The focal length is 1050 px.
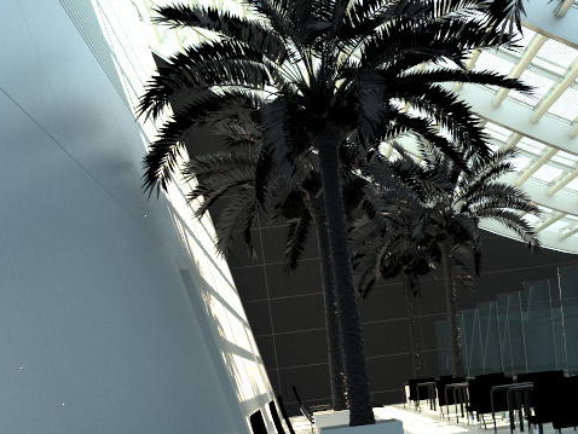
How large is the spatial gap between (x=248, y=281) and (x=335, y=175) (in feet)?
81.3

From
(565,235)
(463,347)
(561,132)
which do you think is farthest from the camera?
(565,235)

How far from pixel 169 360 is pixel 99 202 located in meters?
1.61

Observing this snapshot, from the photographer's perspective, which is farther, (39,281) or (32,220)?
(32,220)

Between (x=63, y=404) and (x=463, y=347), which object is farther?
(x=463, y=347)

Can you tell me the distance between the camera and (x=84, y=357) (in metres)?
5.95

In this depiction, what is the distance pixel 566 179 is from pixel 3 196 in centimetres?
2540

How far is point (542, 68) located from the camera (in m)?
22.8

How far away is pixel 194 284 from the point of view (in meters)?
17.0

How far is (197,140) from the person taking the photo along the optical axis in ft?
127

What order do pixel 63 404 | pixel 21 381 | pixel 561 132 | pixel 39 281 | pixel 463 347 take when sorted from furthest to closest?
pixel 463 347 → pixel 561 132 → pixel 39 281 → pixel 63 404 → pixel 21 381

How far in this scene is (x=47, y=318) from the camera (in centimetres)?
544

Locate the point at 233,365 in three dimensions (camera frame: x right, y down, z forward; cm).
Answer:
(-103, 270, 1957)

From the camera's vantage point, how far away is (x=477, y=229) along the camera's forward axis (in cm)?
2475

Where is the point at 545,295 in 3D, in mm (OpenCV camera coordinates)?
(5089, 1506, 21029)

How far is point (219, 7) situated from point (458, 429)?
51.6 ft

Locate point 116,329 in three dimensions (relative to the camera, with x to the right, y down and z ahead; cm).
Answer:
(-121, 78, 750)

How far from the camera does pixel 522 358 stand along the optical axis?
23.7m

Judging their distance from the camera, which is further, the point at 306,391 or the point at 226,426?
the point at 306,391

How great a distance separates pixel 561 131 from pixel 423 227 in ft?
13.4

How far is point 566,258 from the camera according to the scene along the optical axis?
3791 centimetres

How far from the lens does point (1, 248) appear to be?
16.7 feet

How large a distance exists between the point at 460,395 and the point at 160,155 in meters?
12.3
